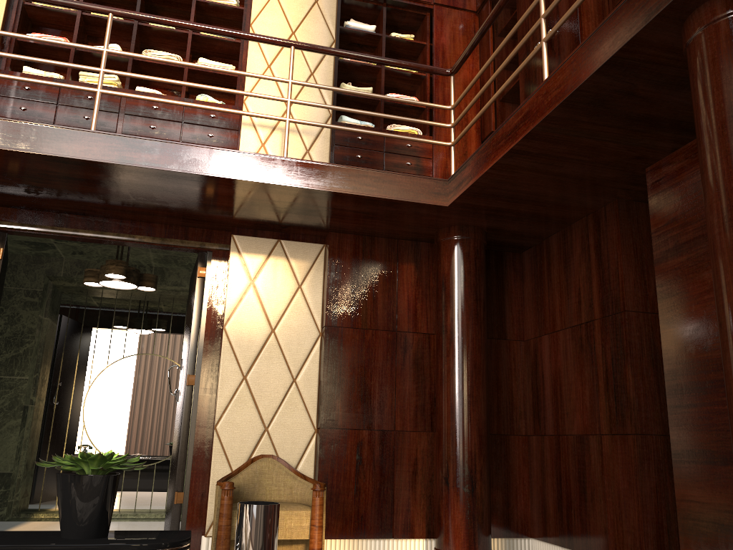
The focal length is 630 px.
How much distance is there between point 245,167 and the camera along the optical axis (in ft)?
10.9

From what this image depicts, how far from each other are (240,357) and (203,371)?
256 mm

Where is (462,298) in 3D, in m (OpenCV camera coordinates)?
(0.57, 0.14, 3.76)

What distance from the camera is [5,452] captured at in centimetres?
476

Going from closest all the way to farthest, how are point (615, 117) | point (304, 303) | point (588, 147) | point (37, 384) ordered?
point (615, 117), point (588, 147), point (304, 303), point (37, 384)

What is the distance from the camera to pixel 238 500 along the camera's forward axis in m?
3.41

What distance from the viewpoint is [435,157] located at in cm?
454

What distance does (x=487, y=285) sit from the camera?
167 inches

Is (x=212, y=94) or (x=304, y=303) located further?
(x=212, y=94)

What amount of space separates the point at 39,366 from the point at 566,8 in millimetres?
4628

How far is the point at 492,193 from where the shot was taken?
3.36 meters

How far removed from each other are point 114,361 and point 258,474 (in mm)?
2458

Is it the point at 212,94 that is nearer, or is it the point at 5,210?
the point at 5,210

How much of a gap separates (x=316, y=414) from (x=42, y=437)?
8.84 ft

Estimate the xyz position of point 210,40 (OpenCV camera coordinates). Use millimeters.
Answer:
(-1098, -1645, 4456)

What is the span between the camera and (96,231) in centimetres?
387

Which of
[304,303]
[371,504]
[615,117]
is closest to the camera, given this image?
[615,117]

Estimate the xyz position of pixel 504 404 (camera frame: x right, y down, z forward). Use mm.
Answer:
(882, 827, 4062)

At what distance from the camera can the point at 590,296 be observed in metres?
3.52

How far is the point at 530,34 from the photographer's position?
289 cm

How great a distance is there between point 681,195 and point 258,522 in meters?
2.01

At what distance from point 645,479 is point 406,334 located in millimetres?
1577
